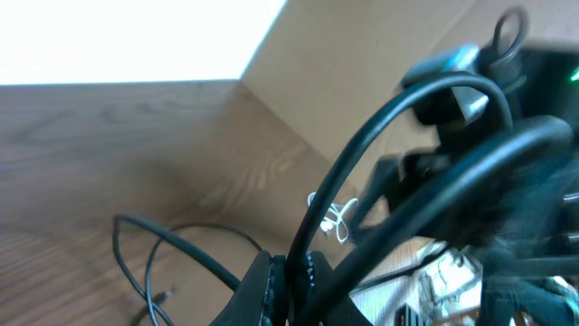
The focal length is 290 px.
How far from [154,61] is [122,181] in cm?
32.0

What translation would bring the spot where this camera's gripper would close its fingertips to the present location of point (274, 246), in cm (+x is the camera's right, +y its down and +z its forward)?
(-2.9, 11.5, 42.8)

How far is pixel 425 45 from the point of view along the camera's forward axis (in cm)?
76.8

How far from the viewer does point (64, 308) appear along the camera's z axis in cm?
28.1

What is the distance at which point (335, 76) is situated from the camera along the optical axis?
876 millimetres

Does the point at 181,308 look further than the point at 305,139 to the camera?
No

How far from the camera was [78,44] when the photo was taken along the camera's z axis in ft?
1.530

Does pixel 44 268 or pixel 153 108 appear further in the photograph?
pixel 153 108

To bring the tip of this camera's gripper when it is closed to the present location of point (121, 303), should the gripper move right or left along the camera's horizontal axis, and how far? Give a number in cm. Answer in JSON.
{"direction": "left", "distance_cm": 18.2}

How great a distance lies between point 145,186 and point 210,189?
11.4 cm

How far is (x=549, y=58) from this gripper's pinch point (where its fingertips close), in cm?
23.7

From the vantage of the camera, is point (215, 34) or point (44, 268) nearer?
point (44, 268)

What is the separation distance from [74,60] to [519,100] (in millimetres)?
601

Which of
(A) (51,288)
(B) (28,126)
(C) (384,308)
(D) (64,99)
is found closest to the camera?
(A) (51,288)

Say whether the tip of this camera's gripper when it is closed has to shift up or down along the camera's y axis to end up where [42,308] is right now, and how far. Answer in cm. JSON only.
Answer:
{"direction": "down", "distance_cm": 10.2}

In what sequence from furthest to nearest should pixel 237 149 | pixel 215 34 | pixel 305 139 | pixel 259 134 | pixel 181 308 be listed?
pixel 305 139
pixel 259 134
pixel 215 34
pixel 237 149
pixel 181 308

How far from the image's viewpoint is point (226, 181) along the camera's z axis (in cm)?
57.5

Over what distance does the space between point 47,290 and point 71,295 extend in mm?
21

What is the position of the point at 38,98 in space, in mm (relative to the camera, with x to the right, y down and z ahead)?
(-385, -99, 442)

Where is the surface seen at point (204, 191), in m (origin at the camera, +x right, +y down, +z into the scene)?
(-0.153, 0.050, 0.515)

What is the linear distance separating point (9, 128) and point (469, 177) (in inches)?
20.42

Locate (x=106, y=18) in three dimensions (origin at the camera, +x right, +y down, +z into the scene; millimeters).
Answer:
(-300, -234, 471)

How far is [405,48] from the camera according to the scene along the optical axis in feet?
2.581

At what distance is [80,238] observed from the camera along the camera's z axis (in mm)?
335

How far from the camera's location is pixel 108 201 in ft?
1.280

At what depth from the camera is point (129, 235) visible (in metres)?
0.374

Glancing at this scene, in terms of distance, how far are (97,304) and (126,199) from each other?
0.148m
